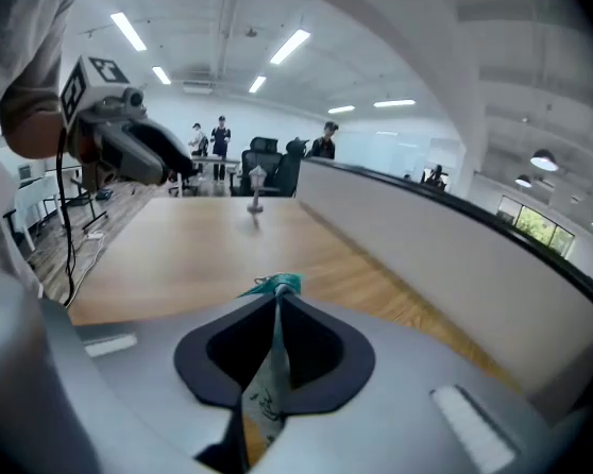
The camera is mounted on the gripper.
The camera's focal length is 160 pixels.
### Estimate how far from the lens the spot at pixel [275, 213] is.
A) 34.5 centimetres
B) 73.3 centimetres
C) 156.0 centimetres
B

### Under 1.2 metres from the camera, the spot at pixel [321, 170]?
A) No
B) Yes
B

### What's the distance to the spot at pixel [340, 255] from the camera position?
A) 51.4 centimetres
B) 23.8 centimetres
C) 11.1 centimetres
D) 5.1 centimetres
A

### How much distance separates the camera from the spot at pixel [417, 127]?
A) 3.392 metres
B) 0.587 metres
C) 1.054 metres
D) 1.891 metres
A

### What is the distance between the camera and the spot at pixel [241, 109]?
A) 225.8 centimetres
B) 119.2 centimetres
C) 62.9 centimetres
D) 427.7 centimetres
D

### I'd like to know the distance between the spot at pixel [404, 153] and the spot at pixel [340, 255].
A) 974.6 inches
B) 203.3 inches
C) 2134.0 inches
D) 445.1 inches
B

